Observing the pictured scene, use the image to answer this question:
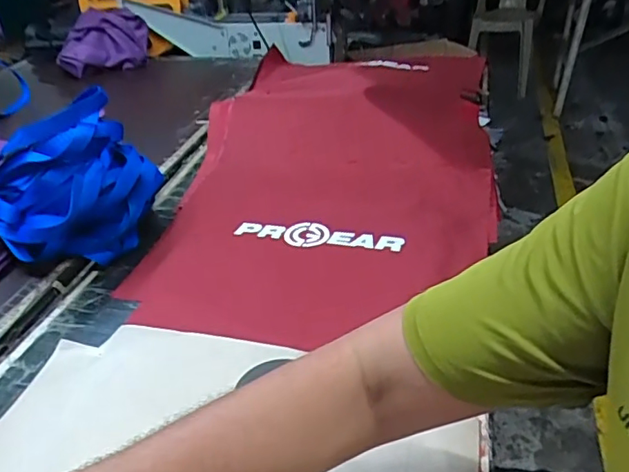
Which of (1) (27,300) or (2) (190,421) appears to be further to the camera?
(1) (27,300)

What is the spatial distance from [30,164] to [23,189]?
1.71 inches

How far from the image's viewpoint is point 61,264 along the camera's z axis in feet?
2.671

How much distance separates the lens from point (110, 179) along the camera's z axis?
0.818 meters

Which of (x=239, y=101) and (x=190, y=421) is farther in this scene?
(x=239, y=101)

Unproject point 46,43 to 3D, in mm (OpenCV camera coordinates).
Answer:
(-1060, -763, 2082)

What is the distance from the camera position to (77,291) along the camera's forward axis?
2.644 feet

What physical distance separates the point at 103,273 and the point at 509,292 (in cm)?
67.9

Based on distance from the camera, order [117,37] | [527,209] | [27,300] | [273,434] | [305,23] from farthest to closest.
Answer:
[527,209], [117,37], [305,23], [27,300], [273,434]

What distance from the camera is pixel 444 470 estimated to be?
1.710 feet

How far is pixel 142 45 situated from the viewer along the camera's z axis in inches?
75.35

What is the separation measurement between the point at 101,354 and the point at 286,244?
32.8 cm

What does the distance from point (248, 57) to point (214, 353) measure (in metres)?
1.223

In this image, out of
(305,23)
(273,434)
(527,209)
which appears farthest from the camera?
(527,209)

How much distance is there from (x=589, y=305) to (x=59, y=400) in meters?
0.574

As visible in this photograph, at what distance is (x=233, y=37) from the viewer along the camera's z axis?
1686mm

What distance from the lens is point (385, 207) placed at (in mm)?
924

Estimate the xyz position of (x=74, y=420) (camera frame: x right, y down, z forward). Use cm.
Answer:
(-27.7, 21.2, 60.7)

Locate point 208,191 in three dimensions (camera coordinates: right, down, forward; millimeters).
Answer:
(-203, -85, 1024)

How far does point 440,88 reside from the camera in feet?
4.588

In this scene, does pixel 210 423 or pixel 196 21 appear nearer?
pixel 210 423

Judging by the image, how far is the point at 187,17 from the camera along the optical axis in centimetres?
202.6

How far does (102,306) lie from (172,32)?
1637 millimetres
